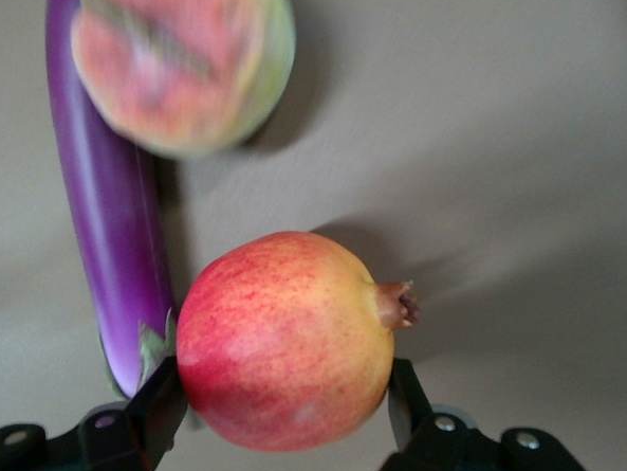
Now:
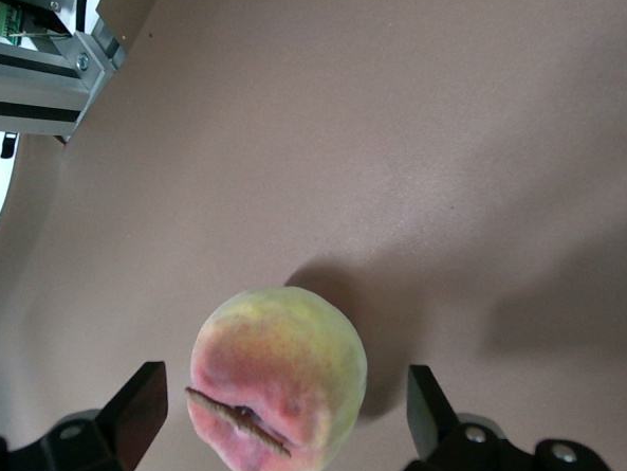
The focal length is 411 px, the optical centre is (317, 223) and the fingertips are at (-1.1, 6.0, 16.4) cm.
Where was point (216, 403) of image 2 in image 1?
[123, 6]
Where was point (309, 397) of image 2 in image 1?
[247, 8]
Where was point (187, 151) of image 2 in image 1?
out of view
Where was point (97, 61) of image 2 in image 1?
out of view
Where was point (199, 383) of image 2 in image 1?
out of view
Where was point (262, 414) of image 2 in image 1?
[185, 22]
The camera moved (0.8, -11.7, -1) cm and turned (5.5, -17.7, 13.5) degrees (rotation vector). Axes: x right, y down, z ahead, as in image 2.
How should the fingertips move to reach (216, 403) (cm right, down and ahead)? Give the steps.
Same point in image 1: (123, 6)
Lens distortion: small
With the camera's turn undone = (123, 6) rotated by (-5.5, 17.7, -13.5) degrees = (232, 102)
Parallax in y = 102 - 403 = -301 px
Pixels from centre = 102 - 223 = -121 px
Depth = (focal length · move down - pixels from centre · move ahead) / parallax = (411 · (-11.7) - (-121) · (-1)) / (-301) = (-4808.7 - 121) / (-301) = -4929.7 / (-301) = 16.4 cm
Right of the camera = (x - centre x) · depth / focal length = (216 - 317) · 16.4 / 411 = -4.0 cm
Down from the camera = (y - centre y) · depth / focal length = (403 - 223) · 16.4 / 411 = 7.2 cm
Offset = (right, down, depth) - fingertips = (-4.0, 7.2, 16.4) - (-1.1, 6.0, 16.4) = (-2.9, 1.2, 0.0) cm
Would closing now pinch that exact spot? maybe
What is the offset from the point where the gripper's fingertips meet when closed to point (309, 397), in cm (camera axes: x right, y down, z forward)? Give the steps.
Same point in image 1: (247, 8)
Lens distortion: small
With the camera's turn undone = (247, 8) rotated by (-5.5, 17.7, -13.5) degrees = (333, 66)
Parallax in y = 66 - 397 = -331 px
Pixels from centre = 66 - 223 = -157 px
Depth = (focal length · move down - pixels from centre · move ahead) / parallax = (411 · (-11.7) - (-157) · (-1)) / (-331) = (-4808.7 - 157) / (-331) = -4965.7 / (-331) = 15.0 cm
Right of the camera = (x - centre x) · depth / focal length = (309 - 317) · 15.0 / 411 = -0.3 cm
Down from the camera = (y - centre y) · depth / focal length = (397 - 223) · 15.0 / 411 = 6.4 cm
Offset = (right, down, depth) - fingertips = (-0.3, 6.4, 15.0) - (-1.1, 6.0, 16.4) = (0.8, 0.4, -1.4) cm
Would closing now pinch that exact spot? yes
